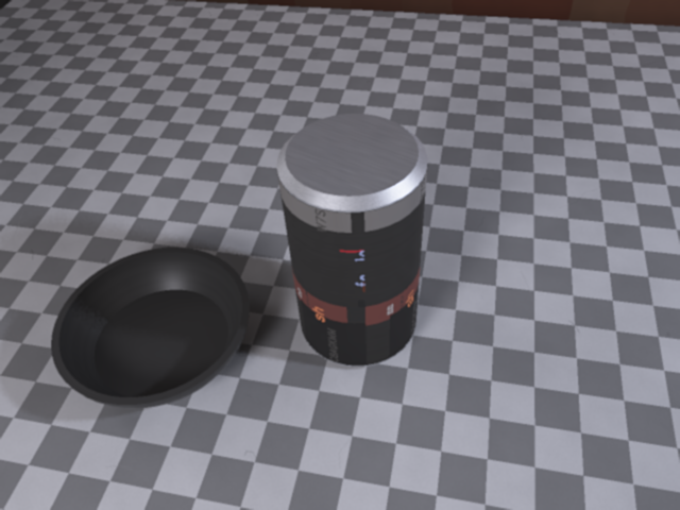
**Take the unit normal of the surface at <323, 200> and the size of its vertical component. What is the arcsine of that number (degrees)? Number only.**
45

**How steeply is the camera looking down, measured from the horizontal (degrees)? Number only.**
47

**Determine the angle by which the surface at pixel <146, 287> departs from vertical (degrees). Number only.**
37

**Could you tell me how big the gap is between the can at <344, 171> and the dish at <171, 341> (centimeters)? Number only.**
2.6

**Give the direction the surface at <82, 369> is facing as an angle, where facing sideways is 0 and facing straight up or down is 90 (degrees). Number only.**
32

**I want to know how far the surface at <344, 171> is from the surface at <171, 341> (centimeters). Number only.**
15.6

